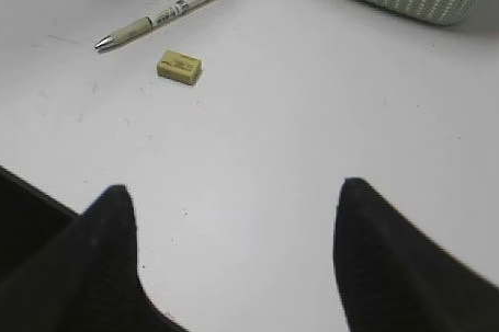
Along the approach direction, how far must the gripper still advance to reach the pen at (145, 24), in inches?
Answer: 14
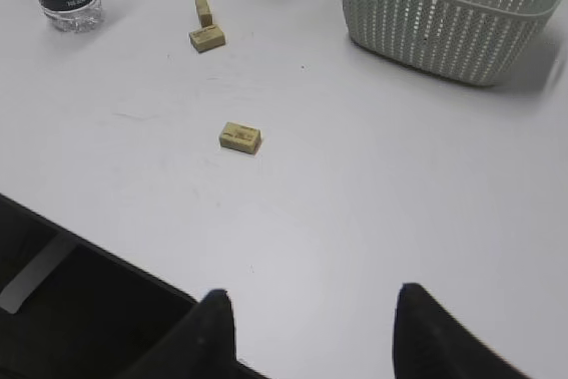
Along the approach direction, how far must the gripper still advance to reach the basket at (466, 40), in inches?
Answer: 15
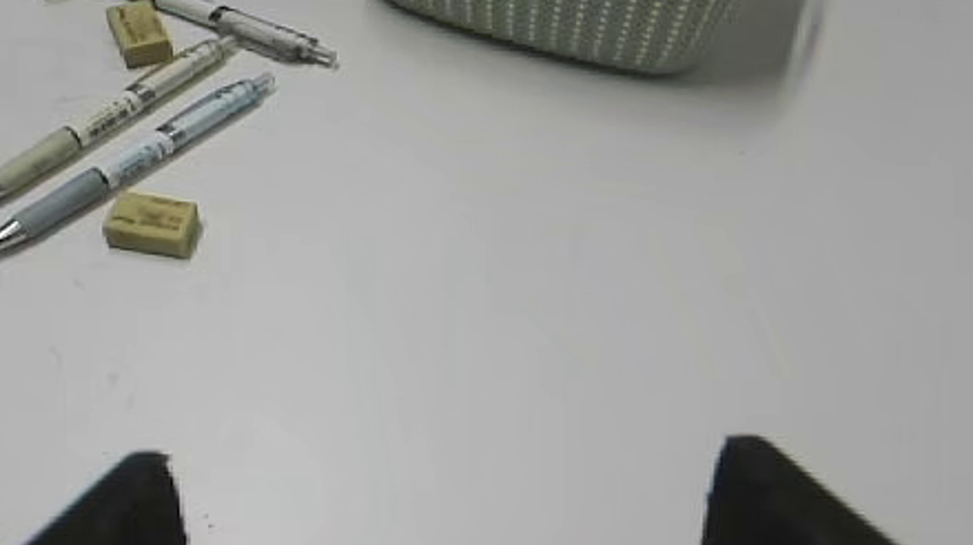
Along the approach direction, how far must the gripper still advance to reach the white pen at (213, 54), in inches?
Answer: 16
